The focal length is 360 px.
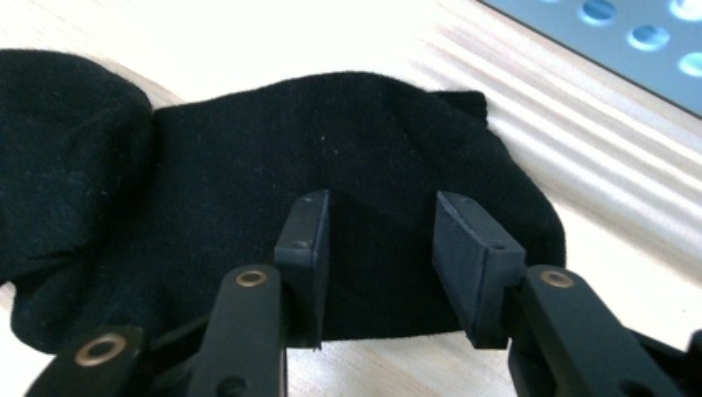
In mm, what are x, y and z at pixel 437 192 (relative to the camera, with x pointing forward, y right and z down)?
(101, 24, -1)

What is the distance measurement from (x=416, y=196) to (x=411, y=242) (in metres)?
0.013

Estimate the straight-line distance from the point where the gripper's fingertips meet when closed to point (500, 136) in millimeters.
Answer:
50

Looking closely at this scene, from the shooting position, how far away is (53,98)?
0.315ft

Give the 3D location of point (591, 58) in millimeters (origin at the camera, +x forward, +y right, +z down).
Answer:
(118, 80, -46)

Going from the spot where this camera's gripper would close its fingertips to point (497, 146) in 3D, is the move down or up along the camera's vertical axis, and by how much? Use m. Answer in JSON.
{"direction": "up", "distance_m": 0.022}

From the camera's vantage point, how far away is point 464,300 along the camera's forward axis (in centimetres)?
7.9

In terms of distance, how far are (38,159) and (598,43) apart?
16.1cm

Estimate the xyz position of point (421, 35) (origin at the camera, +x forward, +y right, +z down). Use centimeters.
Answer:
(12.8, 2.5, -5.8)

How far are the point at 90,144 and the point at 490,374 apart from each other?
0.137 metres

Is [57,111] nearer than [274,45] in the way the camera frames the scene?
Yes

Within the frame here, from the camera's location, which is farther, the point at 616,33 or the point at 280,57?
the point at 280,57

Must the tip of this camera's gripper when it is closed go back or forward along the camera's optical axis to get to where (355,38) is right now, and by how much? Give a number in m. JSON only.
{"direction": "forward", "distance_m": 0.018}

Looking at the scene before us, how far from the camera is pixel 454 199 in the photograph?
9.4 cm

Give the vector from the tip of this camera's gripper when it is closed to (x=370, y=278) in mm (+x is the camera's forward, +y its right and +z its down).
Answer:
(-12, -3, 16)

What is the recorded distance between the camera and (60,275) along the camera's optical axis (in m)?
0.100

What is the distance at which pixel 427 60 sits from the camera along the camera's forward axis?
127 mm

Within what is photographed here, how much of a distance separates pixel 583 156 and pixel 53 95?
16.0 cm

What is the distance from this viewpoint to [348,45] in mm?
130

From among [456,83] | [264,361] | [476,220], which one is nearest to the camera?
[264,361]

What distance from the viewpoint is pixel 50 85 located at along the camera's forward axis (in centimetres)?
9.7

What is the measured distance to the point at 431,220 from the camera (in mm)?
101

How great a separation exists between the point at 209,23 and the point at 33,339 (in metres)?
0.119

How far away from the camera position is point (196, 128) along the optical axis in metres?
0.115

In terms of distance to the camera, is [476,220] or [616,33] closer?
[476,220]

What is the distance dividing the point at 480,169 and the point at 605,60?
6.1 centimetres

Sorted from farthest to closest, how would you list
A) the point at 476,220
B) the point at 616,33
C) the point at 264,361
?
the point at 616,33 > the point at 476,220 > the point at 264,361
